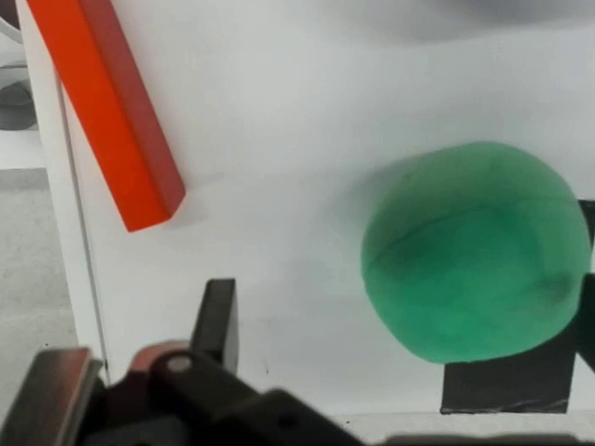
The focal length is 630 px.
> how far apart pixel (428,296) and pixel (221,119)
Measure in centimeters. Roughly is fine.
9
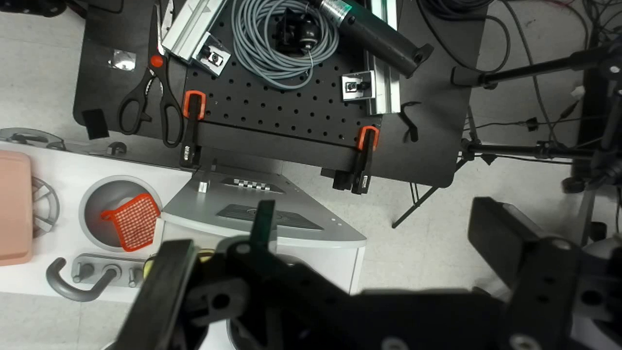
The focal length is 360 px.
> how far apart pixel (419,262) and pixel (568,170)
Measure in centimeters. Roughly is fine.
74
